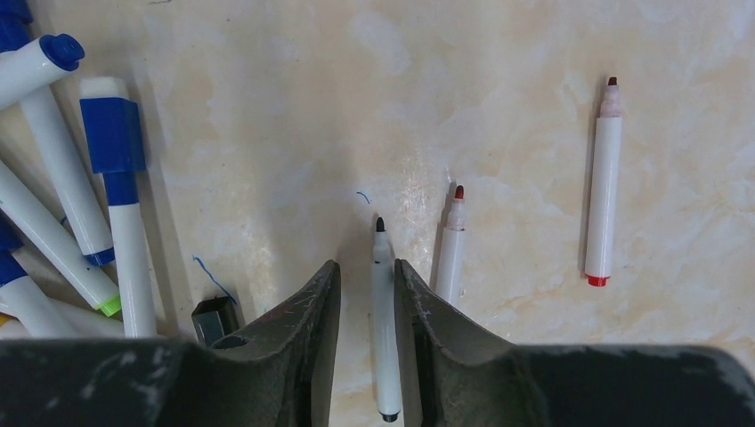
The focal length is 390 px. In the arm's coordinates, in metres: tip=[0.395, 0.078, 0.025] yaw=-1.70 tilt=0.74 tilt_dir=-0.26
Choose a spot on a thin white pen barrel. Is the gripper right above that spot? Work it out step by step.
Thin white pen barrel: pixel (129, 239)
Going straight down, the gripper lands at: (365, 264)
Gap right in the image ≈ -0.082 m
Gap up in the image ≈ 0.013 m
Image right, in the arm's axes = (cos(yaw), sin(yaw)) = (cos(-1.70), sin(-1.70)) = (-0.129, -0.992)
Image up, in the arm's axes = (-sin(yaw), cos(yaw)) = (0.992, -0.129)
Move = gap right * image right + gap up * image up = -0.082 * (-0.129, -0.992) + 0.013 * (0.992, -0.129) = (0.023, 0.080) m
Target = tip + move = (0.395, 0.078) + (0.023, 0.080) = (0.418, 0.158) m
Distance to move = sqrt(0.023^2 + 0.080^2) = 0.083 m
Lined up (within 0.02 m)? 0.083 >= 0.02, so no
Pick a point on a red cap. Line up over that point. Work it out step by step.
Red cap: pixel (598, 282)
Going straight down, the gripper lands at: (365, 264)
Gap right in the image ≈ 0.100 m
Gap up in the image ≈ -0.009 m
Image right, in the arm's axes = (cos(yaw), sin(yaw)) = (cos(-1.70), sin(-1.70)) = (-0.129, -0.992)
Image up, in the arm's axes = (-sin(yaw), cos(yaw)) = (0.992, -0.129)
Move = gap right * image right + gap up * image up = 0.100 * (-0.129, -0.992) + (-0.009) * (0.992, -0.129) = (-0.022, -0.098) m
Target = tip + move = (0.395, 0.078) + (-0.022, -0.098) = (0.373, -0.020) m
Distance to move = sqrt((-0.022)^2 + (-0.098)^2) = 0.100 m
Lined up before the move (within 0.02 m)? 0.100 >= 0.02, so no
